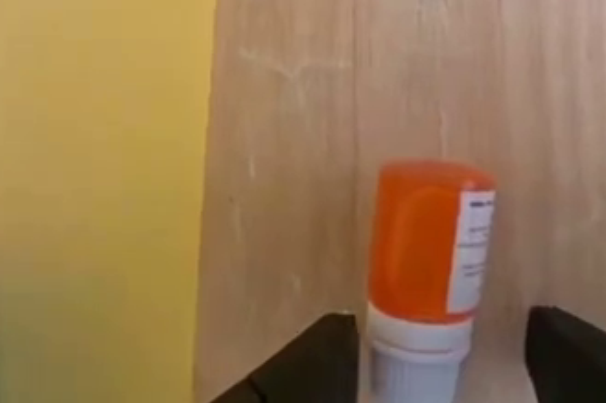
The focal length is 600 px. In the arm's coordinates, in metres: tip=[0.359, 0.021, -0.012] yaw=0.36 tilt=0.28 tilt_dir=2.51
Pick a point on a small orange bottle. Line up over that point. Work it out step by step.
Small orange bottle: at (433, 269)
Spot straight below the gripper: (447, 326)
Gap right in the picture: about -0.001 m
Gap up in the picture: about 0.015 m
Picture right, in the arm's axes = (cos(yaw), sin(yaw)) = (cos(0.36), sin(0.36)) = (0.936, 0.352)
Picture up, in the arm's axes = (-sin(yaw), cos(yaw)) = (-0.352, 0.936)
Move = gap right * picture right + gap up * picture up = -0.001 * (0.936, 0.352) + 0.015 * (-0.352, 0.936) = (-0.006, 0.014) m
Goal = tip + move = (0.359, 0.021) + (-0.006, 0.014) = (0.353, 0.035) m
Distance to move = sqrt((-0.006)^2 + 0.014^2) = 0.015 m
Already lined up (within 0.02 m)? 0.015 < 0.02, so yes
